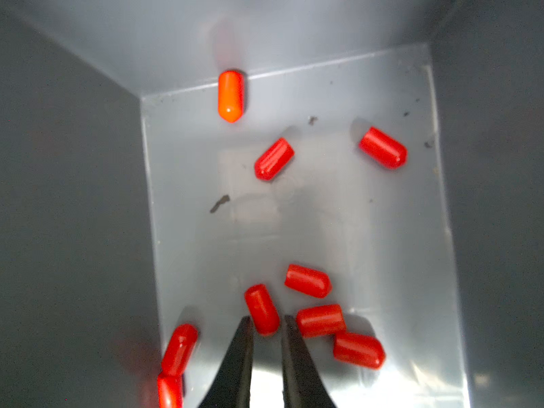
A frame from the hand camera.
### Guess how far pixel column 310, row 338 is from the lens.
Around 4.0 inches

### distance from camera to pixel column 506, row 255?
Around 2.8 inches

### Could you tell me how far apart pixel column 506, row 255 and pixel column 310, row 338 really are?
Around 2.9 inches

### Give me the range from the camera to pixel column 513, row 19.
Around 2.4 inches

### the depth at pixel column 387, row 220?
Around 4.0 inches

